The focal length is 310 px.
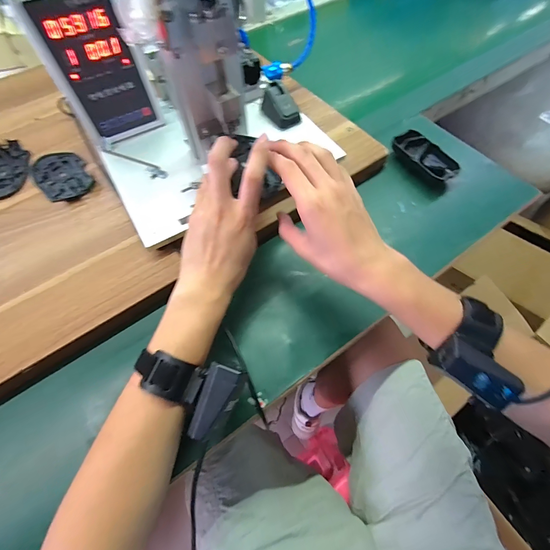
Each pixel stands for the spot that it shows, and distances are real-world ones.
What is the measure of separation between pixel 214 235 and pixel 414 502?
43.9cm

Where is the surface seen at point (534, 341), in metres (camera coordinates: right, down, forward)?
(0.619, 0.159, 0.724)

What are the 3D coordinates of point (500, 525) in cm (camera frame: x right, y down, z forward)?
(42.9, 47.6, 57.7)

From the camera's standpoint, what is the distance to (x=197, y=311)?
0.978 feet

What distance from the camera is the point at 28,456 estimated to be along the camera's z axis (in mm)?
368

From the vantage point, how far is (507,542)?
56.3 cm

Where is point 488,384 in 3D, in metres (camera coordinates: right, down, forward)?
(0.172, 0.088, 0.245)

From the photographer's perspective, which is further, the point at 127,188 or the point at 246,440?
the point at 246,440

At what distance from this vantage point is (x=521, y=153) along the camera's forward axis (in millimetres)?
1046

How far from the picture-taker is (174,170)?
1.415ft

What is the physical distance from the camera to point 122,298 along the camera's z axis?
0.37 metres

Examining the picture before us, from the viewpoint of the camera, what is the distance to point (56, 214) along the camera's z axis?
429 mm

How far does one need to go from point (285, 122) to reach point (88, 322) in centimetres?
38.1

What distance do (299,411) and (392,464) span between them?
506 mm

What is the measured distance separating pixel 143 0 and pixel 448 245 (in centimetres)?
43.4

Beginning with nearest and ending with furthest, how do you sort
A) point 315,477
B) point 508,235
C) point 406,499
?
point 406,499 < point 315,477 < point 508,235

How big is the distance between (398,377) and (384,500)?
0.17 metres

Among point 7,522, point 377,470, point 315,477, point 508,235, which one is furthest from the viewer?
point 508,235

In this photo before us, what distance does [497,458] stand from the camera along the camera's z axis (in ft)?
2.55

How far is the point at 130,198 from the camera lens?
0.41 metres

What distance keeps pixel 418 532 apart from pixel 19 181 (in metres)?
0.73

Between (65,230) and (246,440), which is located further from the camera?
(246,440)
